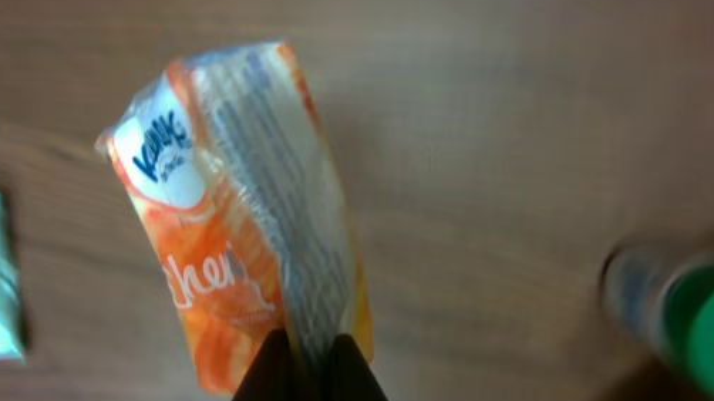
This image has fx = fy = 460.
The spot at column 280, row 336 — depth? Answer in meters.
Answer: Approx. 0.088 meters.
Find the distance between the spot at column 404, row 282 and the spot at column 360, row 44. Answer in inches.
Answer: Approx. 6.1 inches.
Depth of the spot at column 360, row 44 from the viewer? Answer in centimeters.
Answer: Approx. 28.6 centimeters.
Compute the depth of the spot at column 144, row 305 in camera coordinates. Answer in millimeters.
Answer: Approx. 314 millimeters.
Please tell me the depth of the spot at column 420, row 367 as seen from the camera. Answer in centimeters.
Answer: Approx. 32.1 centimeters.
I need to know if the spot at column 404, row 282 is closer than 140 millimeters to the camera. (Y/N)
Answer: N.
